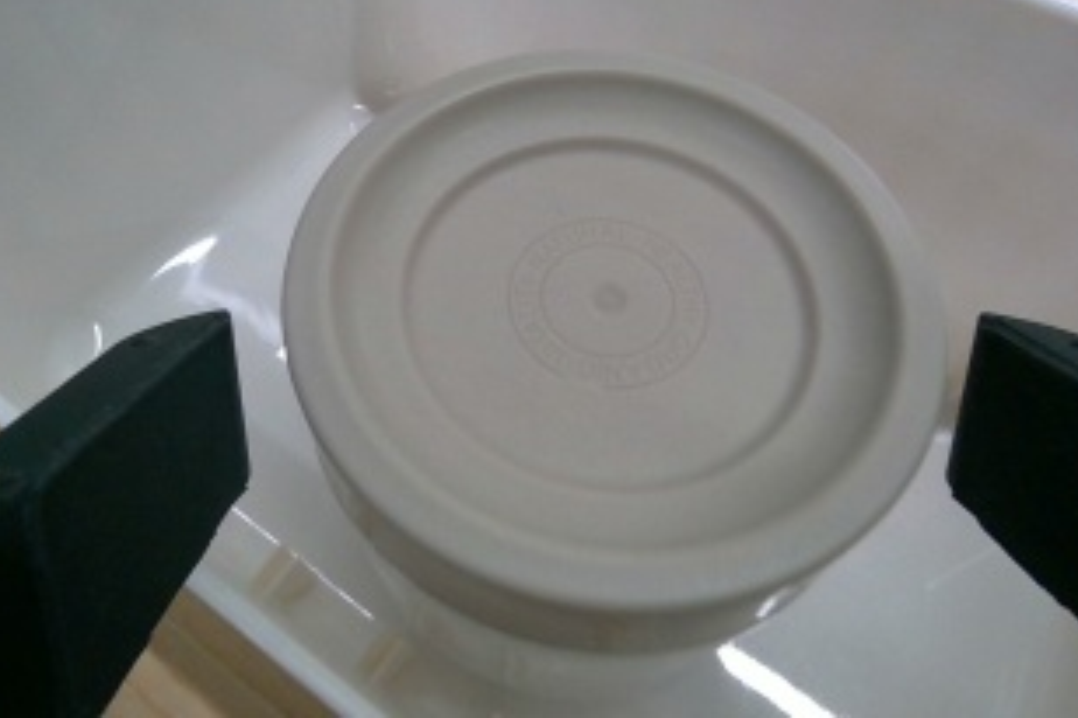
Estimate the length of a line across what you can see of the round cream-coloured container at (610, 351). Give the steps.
True size ≈ 7.7 cm
Edges: (378, 118), (824, 563)
Apparent size = √((824 − 378)² + (563 − 118)²) = 630 px
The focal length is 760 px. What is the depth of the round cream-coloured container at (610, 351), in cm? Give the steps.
Distance from the camera = focal length × true size ÷ apparent size = 760 × 7.7 ÷ 630 = 9.3 cm
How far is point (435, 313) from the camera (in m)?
0.094
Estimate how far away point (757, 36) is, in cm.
15.7
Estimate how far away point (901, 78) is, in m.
0.145
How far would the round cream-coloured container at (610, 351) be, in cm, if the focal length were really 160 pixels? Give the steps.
Distance from the camera = focal length × true size ÷ apparent size = 160 × 7.7 ÷ 630 = 2.0 cm
